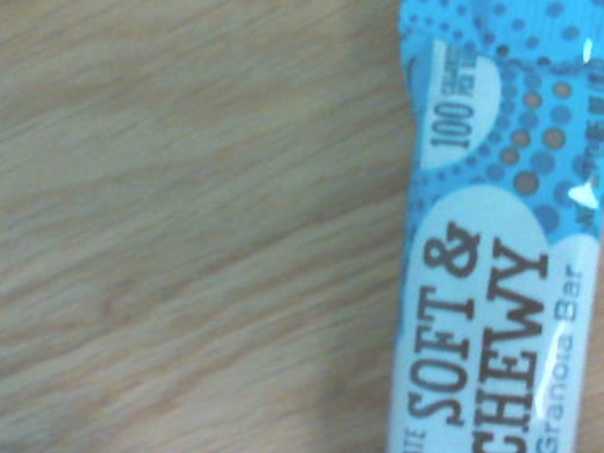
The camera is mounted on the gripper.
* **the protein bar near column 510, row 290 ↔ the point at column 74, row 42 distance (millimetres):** 86
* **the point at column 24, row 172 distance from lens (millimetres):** 170
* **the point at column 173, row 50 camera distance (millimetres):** 169
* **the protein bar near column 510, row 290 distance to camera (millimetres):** 147
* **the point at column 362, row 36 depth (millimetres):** 167
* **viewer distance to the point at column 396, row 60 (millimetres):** 167
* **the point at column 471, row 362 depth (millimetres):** 148
